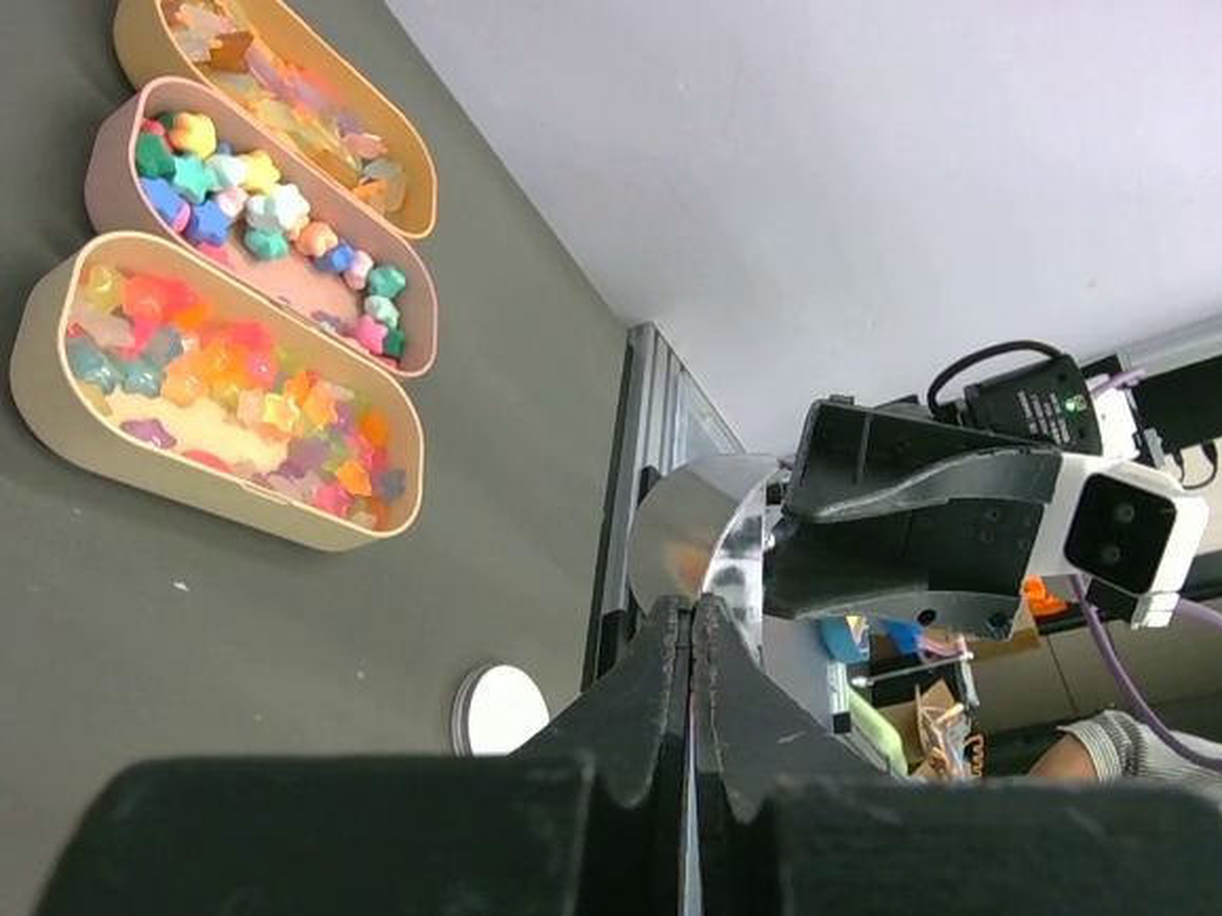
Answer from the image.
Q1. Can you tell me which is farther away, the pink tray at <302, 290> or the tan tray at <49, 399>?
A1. The pink tray

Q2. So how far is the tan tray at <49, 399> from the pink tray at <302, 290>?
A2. 18.9 cm

